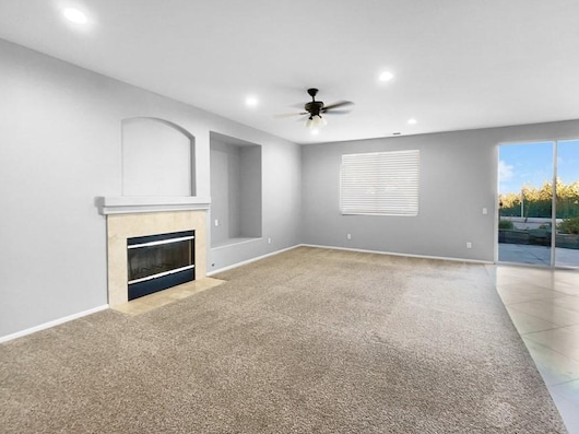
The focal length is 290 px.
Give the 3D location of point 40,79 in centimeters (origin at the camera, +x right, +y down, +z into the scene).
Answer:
(-252, -140, 302)

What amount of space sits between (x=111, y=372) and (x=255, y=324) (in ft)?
4.37

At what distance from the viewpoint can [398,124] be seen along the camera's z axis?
5.67m

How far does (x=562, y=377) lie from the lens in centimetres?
221

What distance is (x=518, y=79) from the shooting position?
138 inches

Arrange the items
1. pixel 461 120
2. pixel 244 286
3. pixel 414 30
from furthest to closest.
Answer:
1. pixel 461 120
2. pixel 244 286
3. pixel 414 30

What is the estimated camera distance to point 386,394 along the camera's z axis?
2023 millimetres

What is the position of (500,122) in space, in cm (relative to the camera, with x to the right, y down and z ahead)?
(402, -178, 555)

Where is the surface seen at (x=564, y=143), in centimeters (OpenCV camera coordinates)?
(514, -137, 544)

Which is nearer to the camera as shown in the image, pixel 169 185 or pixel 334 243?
pixel 169 185

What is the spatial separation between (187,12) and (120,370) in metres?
2.86

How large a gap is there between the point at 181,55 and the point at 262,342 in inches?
117

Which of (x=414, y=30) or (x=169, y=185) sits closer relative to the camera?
(x=414, y=30)

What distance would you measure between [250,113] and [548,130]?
5.59 metres

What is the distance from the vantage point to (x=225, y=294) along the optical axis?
4.15m

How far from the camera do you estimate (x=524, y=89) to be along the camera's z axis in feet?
12.6

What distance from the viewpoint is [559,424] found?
1723 millimetres

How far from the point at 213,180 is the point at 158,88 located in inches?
94.5

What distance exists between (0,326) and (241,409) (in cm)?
256

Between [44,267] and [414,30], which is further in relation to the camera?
[44,267]

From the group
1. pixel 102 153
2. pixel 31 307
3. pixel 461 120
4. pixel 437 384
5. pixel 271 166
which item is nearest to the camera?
pixel 437 384

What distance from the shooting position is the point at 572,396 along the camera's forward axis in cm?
199

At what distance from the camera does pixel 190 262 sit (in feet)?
16.0
